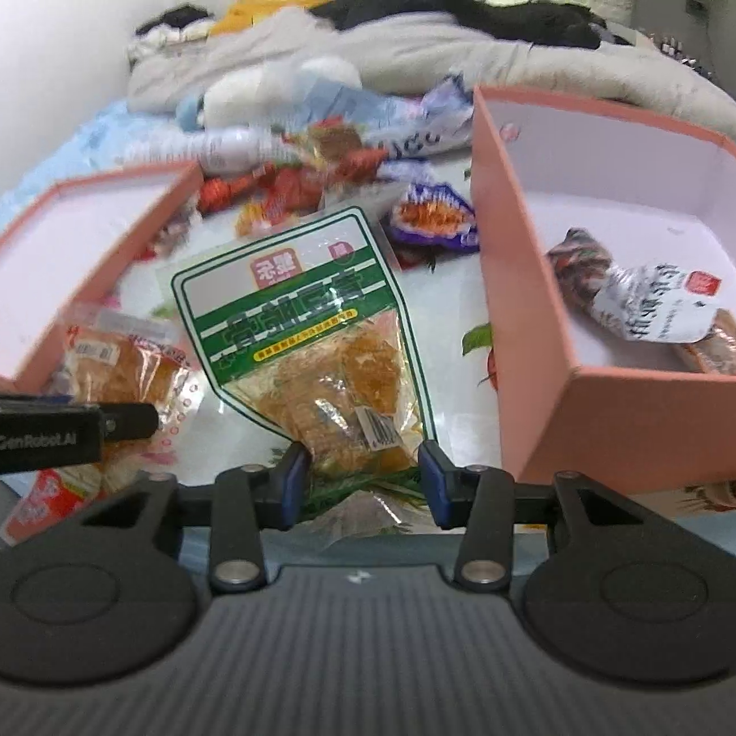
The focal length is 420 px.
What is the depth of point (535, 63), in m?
0.564
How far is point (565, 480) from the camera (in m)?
0.086
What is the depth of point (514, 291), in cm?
21.4
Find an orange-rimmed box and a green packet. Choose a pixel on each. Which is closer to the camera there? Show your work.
Orange-rimmed box: pixel (591, 402), depth ≈ 13.1 cm
Green packet: pixel (296, 320), depth ≈ 16.7 cm
Comparison: 13.1 < 16.7
Answer: orange-rimmed box
